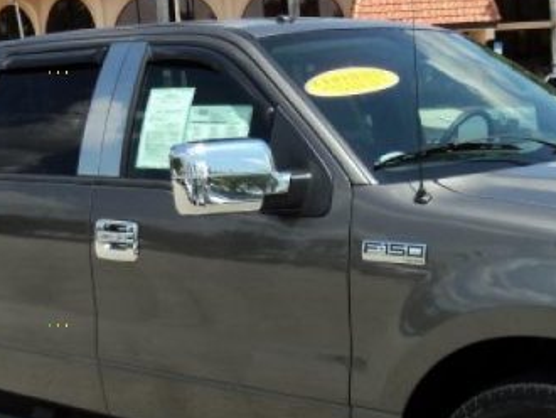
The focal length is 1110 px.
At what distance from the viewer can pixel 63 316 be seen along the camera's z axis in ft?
14.2

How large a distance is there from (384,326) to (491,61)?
1.60 meters

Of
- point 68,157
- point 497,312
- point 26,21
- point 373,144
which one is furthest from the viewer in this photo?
point 26,21

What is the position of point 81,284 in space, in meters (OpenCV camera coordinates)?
(-0.73, 0.28, 4.24)

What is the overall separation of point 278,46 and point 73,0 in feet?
128

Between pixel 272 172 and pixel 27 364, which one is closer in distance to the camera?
pixel 272 172

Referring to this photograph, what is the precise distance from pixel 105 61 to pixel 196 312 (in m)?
1.16

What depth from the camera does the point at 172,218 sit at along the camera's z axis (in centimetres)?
391

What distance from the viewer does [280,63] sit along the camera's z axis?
3861mm

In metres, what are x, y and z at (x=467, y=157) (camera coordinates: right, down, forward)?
(0.63, -0.17, 3.67)

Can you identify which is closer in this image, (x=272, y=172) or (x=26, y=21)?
(x=272, y=172)

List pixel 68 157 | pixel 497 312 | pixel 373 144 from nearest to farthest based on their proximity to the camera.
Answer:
pixel 497 312
pixel 373 144
pixel 68 157

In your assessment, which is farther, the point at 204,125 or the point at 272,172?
the point at 204,125

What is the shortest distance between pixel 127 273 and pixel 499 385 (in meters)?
1.51

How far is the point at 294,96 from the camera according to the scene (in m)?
3.72

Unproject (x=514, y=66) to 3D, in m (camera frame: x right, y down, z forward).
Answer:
(0.99, -0.59, 4.56)

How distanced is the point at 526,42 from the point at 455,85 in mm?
37766

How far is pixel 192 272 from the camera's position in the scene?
3.84 metres

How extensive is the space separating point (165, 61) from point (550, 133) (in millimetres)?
1450

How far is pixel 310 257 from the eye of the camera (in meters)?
3.50

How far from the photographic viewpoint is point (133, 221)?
13.2ft

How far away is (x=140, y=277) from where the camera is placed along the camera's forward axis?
4.02 meters

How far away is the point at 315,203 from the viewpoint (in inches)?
138
